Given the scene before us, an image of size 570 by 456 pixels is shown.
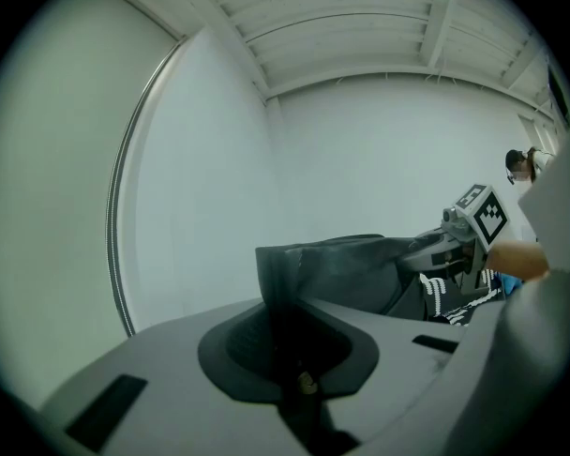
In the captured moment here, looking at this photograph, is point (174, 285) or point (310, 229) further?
point (310, 229)

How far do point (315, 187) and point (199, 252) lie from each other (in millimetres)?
1183

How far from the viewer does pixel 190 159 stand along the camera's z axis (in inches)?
17.60

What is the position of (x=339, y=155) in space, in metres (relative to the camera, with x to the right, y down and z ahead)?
(0.551, -0.733, 1.281)

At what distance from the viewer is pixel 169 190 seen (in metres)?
0.361

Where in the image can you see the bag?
[341,270]

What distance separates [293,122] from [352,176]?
0.946 m

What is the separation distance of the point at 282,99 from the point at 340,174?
1.333 metres

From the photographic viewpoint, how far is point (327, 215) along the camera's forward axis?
129.9 centimetres

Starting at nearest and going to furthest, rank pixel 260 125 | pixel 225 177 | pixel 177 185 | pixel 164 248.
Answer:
pixel 164 248
pixel 177 185
pixel 225 177
pixel 260 125

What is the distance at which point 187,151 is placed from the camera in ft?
1.408

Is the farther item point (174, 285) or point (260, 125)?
point (260, 125)

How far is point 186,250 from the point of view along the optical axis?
39.6cm

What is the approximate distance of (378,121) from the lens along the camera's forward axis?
115.4 cm

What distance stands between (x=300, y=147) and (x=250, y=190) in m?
0.924

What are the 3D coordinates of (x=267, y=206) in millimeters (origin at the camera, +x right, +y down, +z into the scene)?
(-129, -157, 1036)

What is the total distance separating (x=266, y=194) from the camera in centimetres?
105.5

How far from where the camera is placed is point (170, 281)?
324 mm
